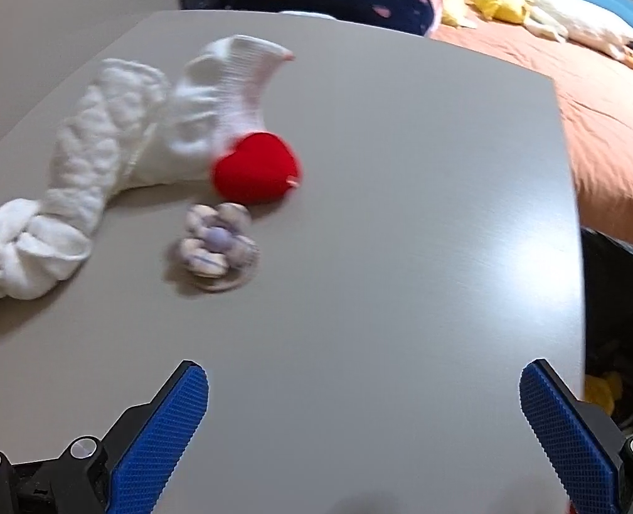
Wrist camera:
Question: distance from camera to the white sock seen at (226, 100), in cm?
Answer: Estimated at 20.0 centimeters.

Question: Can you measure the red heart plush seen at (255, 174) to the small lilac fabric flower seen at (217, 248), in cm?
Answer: The distance is about 4.5 centimeters.

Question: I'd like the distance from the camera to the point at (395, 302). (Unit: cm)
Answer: Approximately 18.0 centimeters.

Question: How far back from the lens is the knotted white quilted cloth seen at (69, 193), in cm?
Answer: Roughly 16.6 centimeters from the viewpoint.

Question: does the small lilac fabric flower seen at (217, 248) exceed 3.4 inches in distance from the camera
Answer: yep

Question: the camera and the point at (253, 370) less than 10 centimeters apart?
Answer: nope

